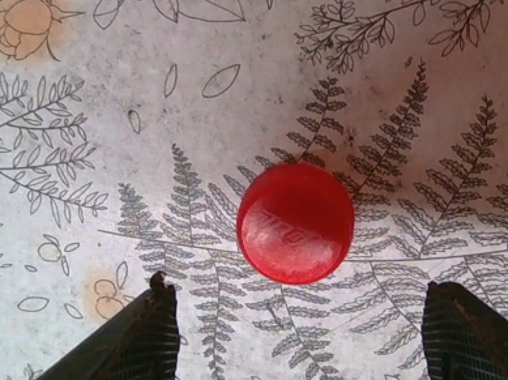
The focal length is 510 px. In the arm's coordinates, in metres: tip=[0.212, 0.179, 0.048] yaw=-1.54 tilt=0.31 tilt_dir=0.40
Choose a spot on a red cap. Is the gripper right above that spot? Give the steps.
Red cap: pixel (297, 209)
Going straight down, the gripper lands at: (314, 251)
Error right in the picture ≈ -0.005 m
Error up in the picture ≈ 0.010 m
Picture right, in the arm's axes = (cos(yaw), sin(yaw)) = (cos(-1.54), sin(-1.54)) = (0.031, -1.000)
Picture up, in the arm's axes = (-sin(yaw), cos(yaw)) = (1.000, 0.031)
Move = error right × picture right + error up × picture up = -0.005 × (0.031, -1.000) + 0.010 × (1.000, 0.031) = (0.010, 0.005) m
New position = tip + move = (0.212, 0.179) + (0.010, 0.005) = (0.222, 0.184) m
Distance to move = √(0.010² + 0.005²) = 0.011 m
Lined up (within 0.02 m)? 0.011 < 0.02, so yes
